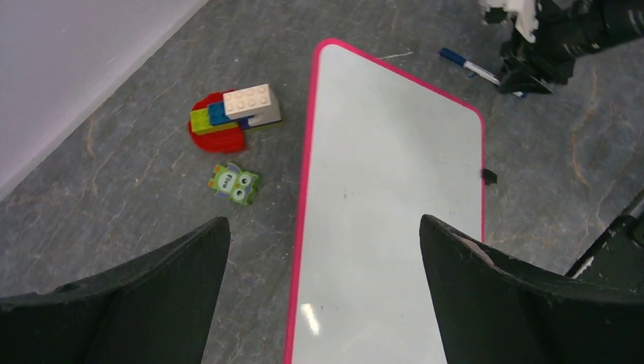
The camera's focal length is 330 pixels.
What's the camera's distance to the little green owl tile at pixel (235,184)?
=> Looks like 48.5 cm.
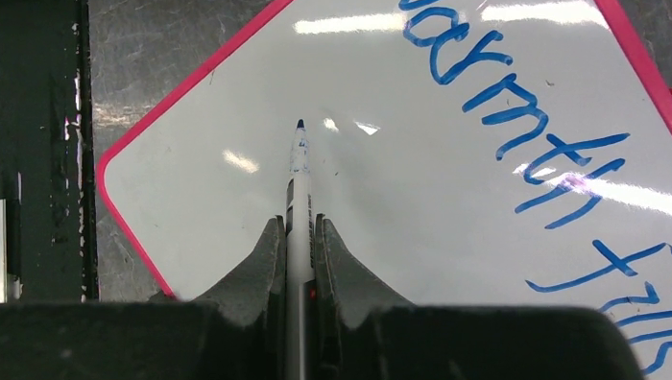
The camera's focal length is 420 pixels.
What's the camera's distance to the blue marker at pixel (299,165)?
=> Looks like 15.9 cm.
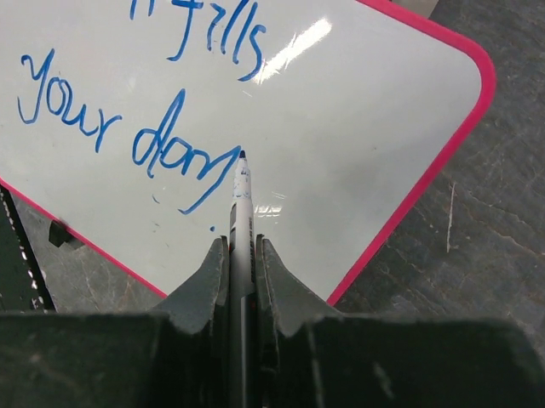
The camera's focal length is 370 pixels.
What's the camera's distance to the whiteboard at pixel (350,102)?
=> Looks like 20.7 cm.
